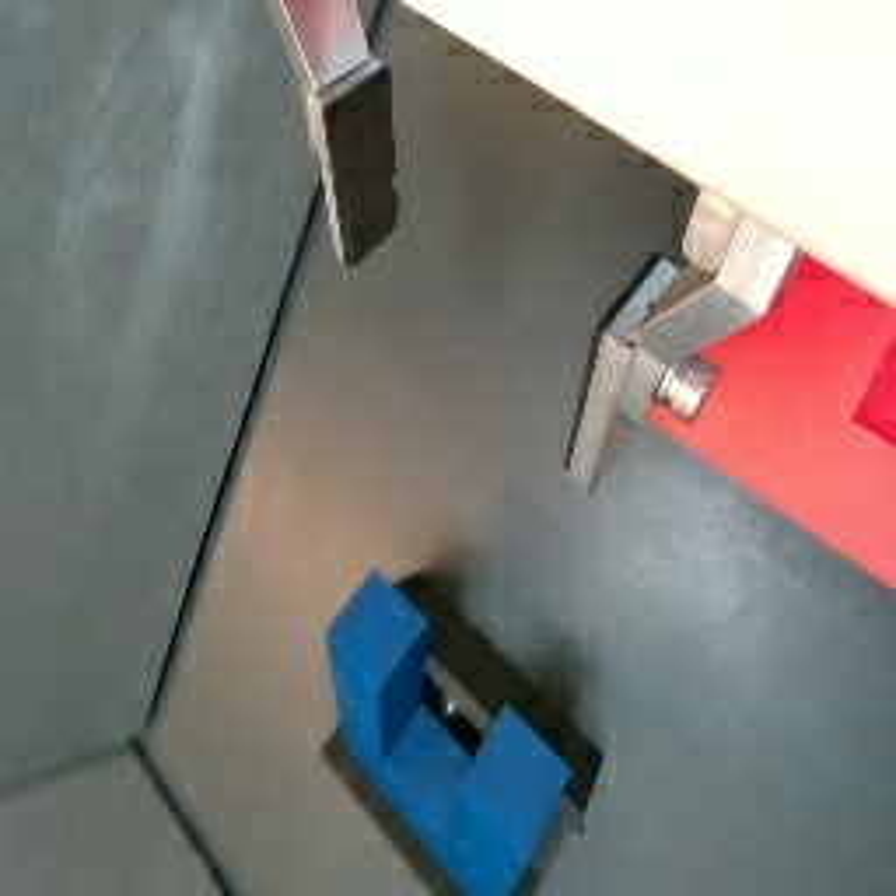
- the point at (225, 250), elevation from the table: 0.033 metres
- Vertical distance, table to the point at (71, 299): 0.081 metres
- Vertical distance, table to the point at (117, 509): 0.046 metres
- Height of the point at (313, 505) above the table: 0.000 metres
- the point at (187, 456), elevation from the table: 0.024 metres
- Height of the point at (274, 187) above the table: 0.022 metres
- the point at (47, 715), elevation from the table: 0.052 metres
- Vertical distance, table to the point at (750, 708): 0.000 metres
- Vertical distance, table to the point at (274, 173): 0.023 metres
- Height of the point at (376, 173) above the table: 0.148 metres
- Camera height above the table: 0.272 metres
